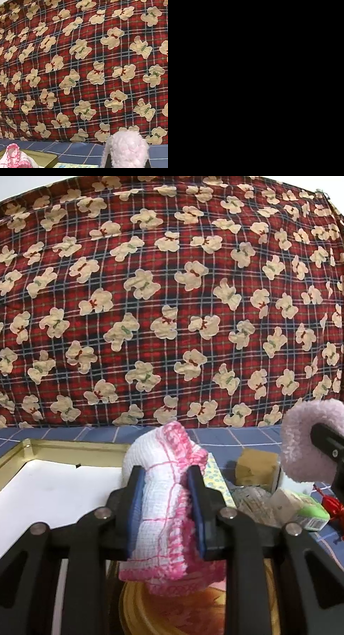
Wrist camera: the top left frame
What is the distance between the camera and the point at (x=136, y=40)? 0.446 m from the camera.
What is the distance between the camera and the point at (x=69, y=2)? 0.542 m from the camera.
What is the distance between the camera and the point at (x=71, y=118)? 0.508 m from the camera.
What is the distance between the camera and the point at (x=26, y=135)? 0.596 m from the camera.
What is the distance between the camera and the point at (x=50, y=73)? 0.522 m from the camera.
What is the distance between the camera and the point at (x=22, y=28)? 0.616 m from the camera.
